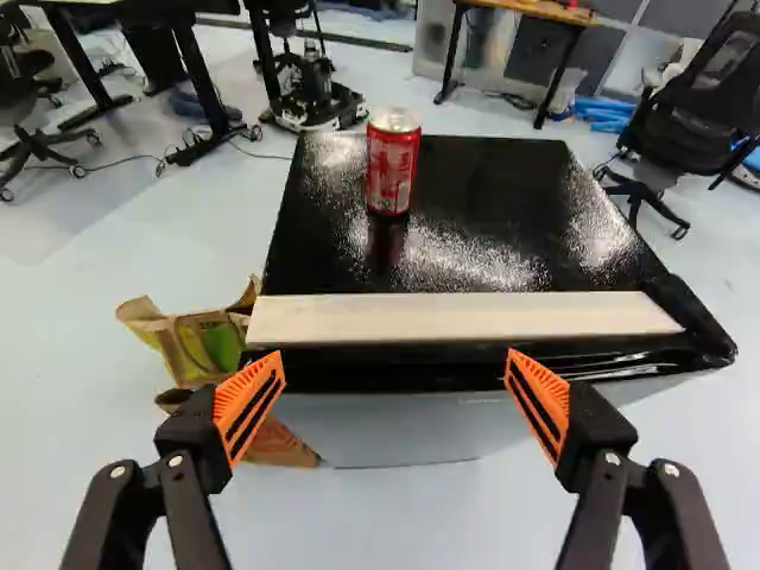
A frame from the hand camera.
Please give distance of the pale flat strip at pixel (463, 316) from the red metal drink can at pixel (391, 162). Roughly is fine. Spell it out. one hundred eighty-four millimetres
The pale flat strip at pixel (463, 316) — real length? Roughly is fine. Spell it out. four hundred twenty-seven millimetres
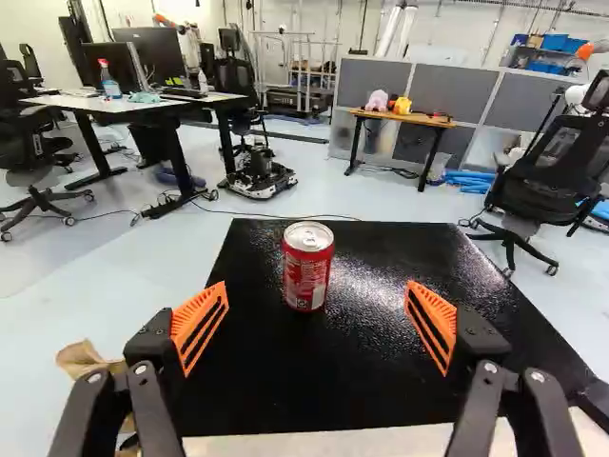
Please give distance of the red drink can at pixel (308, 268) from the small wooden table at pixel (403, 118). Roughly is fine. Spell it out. two thousand five hundred sixteen millimetres
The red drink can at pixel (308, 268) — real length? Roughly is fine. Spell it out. one hundred eighteen millimetres
